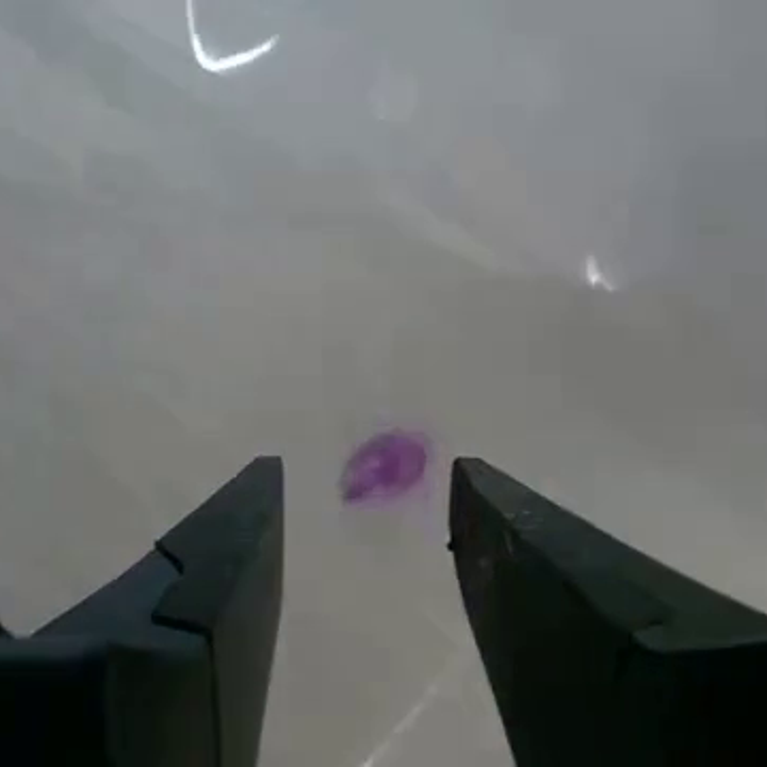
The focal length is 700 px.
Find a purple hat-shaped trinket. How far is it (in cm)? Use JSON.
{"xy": [384, 467], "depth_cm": 16.9}
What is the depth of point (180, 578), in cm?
6.8
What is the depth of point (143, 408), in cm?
20.2
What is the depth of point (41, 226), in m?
0.207
